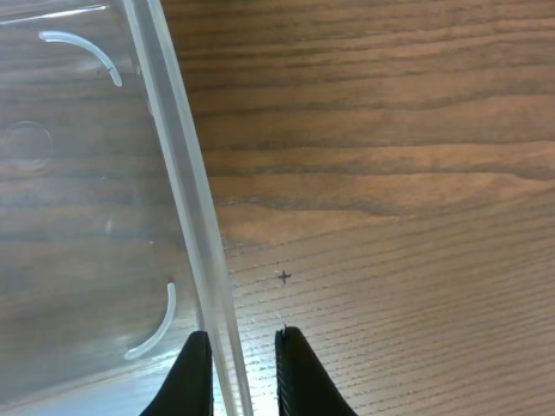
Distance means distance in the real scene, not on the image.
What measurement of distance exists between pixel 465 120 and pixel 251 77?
0.361ft

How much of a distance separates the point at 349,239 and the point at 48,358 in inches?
5.74

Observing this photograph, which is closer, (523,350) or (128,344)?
(128,344)

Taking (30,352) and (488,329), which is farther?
(488,329)

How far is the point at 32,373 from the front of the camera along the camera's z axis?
0.164 meters

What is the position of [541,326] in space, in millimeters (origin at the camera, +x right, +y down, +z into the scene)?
(140, 63, 209)

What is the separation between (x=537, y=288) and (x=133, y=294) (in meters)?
0.205

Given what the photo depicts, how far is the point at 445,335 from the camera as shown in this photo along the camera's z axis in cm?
19.9

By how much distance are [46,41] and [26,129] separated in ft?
0.128

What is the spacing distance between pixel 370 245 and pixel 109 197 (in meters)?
0.123

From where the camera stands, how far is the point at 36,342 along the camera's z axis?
0.164 meters

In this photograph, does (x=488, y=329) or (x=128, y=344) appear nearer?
(x=128, y=344)

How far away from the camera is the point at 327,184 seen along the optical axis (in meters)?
0.186

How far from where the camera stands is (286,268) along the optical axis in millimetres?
183

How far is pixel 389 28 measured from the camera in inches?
7.50

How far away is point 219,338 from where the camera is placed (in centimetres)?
17.8

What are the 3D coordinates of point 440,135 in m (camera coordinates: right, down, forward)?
(0.082, -0.036, 0.196)

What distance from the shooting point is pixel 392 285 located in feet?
0.633

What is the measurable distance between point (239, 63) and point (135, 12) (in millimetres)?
51

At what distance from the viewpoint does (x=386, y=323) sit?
19.3 centimetres

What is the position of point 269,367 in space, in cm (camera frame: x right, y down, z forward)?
(-0.4, 7.5, 18.3)
